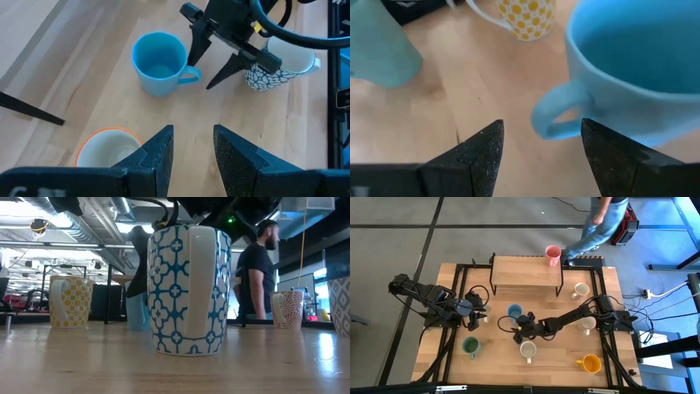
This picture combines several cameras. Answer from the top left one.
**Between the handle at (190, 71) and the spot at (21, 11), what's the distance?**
approx. 0.239 meters

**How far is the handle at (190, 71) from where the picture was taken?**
approx. 0.301 meters

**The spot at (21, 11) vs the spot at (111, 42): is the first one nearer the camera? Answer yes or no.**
yes

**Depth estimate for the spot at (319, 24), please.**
approx. 0.472 meters

